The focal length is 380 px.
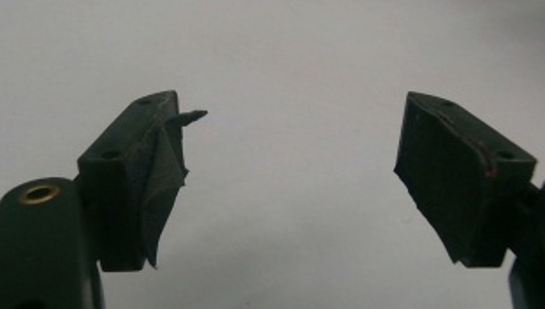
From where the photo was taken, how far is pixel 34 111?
176mm

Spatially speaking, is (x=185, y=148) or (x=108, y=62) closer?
(x=185, y=148)

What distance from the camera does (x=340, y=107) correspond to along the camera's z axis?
8.21 inches

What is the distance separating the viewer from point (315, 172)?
0.176 meters

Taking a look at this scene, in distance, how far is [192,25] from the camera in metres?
0.240

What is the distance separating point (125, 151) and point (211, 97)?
0.127m

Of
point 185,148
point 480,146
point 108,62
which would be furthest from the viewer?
point 108,62

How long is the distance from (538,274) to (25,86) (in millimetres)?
213

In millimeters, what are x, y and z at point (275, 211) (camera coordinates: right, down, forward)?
(1, 24, 160)

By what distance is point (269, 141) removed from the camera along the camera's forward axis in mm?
185

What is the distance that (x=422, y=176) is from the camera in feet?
0.322

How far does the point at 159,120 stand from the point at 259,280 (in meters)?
0.075

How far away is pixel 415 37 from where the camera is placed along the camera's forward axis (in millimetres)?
270

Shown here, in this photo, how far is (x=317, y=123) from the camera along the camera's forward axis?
198 millimetres

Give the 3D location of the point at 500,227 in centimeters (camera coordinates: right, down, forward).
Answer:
(4.7, 1.5, 7.9)

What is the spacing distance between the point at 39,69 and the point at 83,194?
15.3 cm

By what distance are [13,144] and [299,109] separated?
0.133m

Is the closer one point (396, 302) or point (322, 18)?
point (396, 302)

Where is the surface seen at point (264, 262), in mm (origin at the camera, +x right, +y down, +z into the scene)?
(-3, 41, 145)

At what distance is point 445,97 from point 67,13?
0.235 m

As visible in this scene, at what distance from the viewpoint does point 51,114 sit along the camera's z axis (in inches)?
6.95

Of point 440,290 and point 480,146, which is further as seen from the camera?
point 440,290

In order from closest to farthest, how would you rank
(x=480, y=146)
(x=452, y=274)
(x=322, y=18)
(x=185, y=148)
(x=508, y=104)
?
(x=480, y=146), (x=452, y=274), (x=185, y=148), (x=508, y=104), (x=322, y=18)
